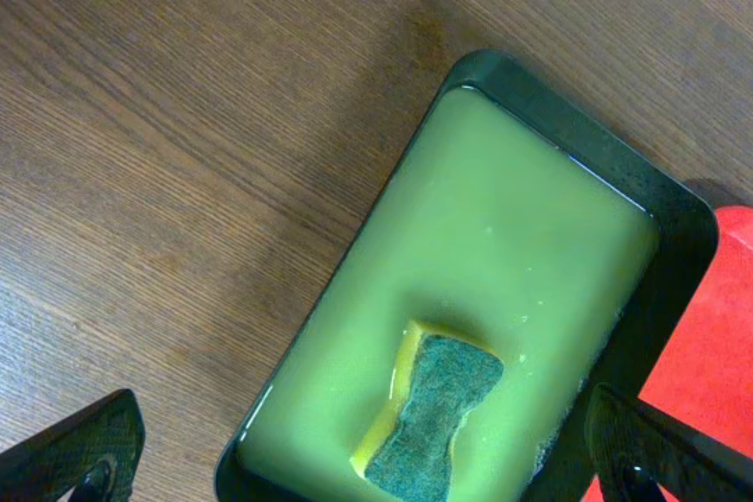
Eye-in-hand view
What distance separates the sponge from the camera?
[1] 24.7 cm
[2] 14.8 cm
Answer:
1
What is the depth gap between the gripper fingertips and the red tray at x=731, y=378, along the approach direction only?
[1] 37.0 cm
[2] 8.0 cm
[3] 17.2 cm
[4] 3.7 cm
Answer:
3
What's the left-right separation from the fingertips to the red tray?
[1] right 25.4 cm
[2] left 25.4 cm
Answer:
1
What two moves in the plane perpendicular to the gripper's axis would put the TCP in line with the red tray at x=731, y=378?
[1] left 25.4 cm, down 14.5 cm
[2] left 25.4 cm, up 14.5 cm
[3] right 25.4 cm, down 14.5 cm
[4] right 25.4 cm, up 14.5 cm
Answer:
3
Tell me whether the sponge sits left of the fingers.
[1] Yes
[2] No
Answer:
2
